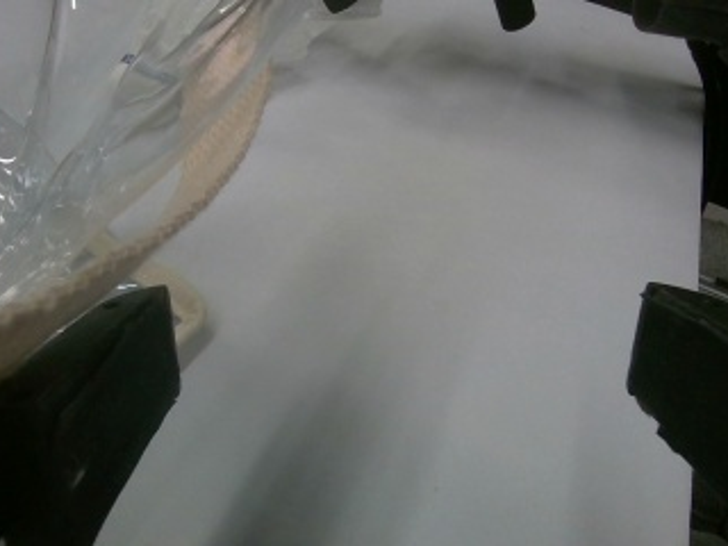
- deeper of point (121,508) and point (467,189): Point (467,189).
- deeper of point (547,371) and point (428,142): Point (428,142).
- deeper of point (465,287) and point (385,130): Point (385,130).
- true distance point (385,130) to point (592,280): 5.3 inches.
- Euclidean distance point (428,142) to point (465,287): 4.2 inches.
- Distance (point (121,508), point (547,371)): 5.8 inches.
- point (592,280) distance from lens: 8.8 inches.
